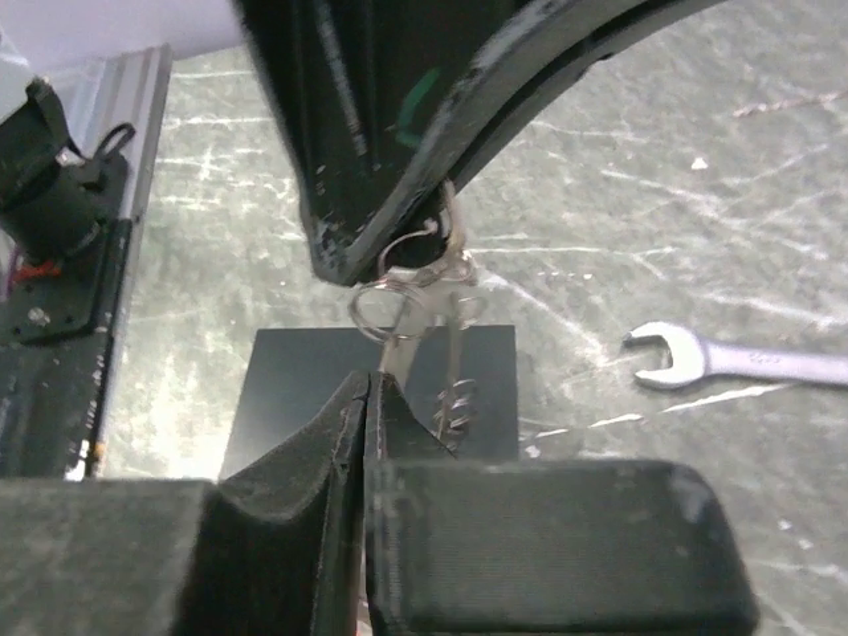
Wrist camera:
Input: Figure out whether the wrench at [705, 358] lies left or right of the hand.
Output: right
Input: What is the distance between the camera and the wrench at [705, 358]? Report lengths in cm.
Output: 32
